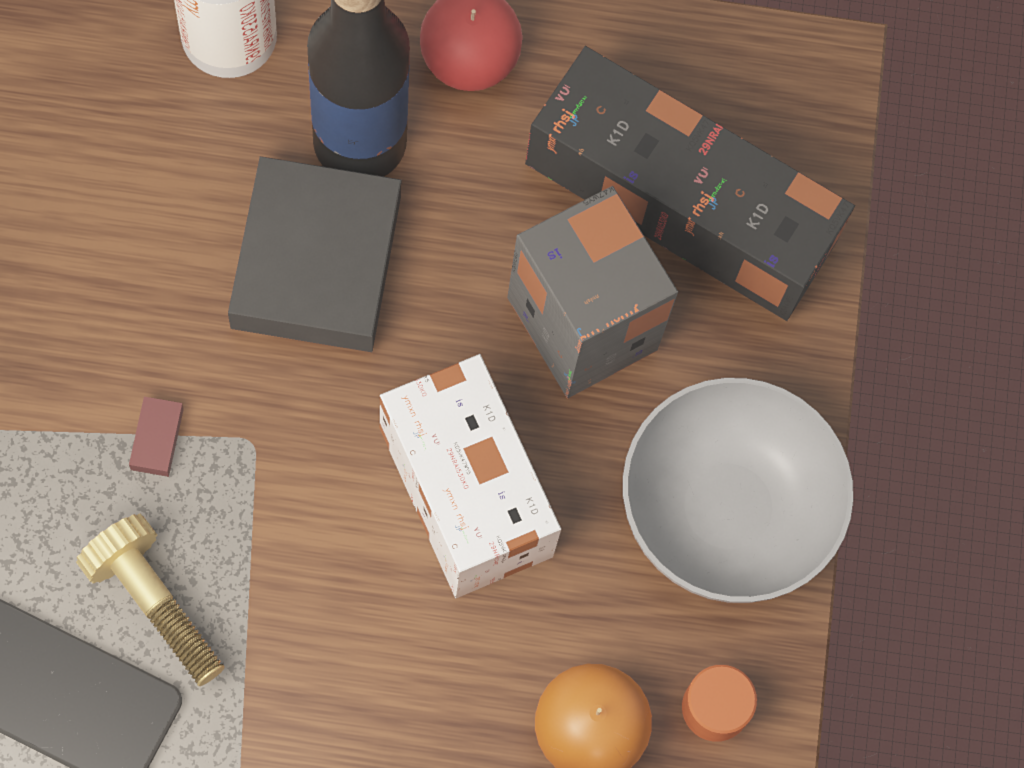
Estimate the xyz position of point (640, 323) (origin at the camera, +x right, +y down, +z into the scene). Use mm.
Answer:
(76, -36, 1454)

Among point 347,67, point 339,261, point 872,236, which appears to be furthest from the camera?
point 872,236

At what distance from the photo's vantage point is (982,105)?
2367 millimetres

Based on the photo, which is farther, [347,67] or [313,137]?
[313,137]

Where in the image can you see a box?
(468,476)

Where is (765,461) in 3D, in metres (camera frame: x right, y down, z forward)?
(0.156, 0.048, 1.517)

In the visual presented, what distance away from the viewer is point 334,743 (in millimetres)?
1456

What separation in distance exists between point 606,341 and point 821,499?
0.170 meters

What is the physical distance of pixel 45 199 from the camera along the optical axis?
5.081 feet

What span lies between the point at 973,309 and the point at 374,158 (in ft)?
3.066

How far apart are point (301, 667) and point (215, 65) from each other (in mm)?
389

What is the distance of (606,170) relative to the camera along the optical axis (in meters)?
1.506

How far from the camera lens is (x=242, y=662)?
57.77 inches

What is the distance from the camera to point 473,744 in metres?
1.460

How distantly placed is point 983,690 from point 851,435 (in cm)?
25.9

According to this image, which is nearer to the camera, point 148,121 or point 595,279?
point 595,279

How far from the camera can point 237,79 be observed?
5.184 feet

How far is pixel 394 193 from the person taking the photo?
1528 millimetres
